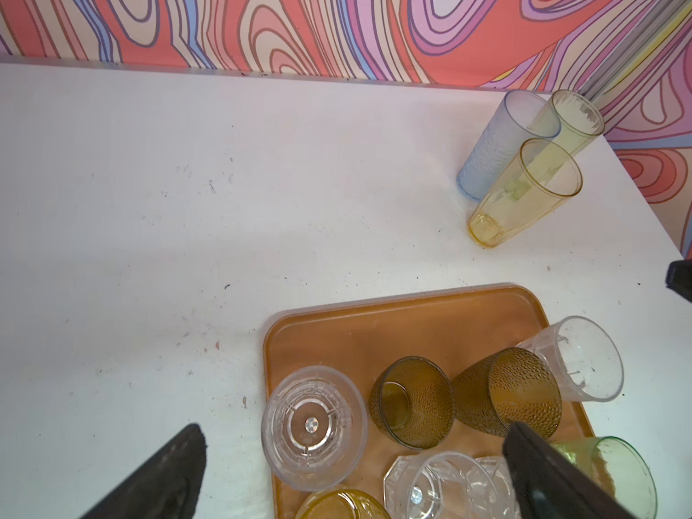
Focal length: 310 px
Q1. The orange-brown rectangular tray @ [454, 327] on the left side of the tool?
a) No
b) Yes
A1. a)

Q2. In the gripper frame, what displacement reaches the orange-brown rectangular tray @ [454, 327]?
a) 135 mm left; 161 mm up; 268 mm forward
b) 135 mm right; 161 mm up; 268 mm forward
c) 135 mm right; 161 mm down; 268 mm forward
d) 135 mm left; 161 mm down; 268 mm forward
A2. c)

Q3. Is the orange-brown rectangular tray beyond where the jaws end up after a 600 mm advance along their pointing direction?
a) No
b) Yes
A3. a)

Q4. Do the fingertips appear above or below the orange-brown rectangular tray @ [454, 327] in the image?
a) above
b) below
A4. b)

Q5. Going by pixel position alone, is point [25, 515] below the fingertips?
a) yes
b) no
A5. a)

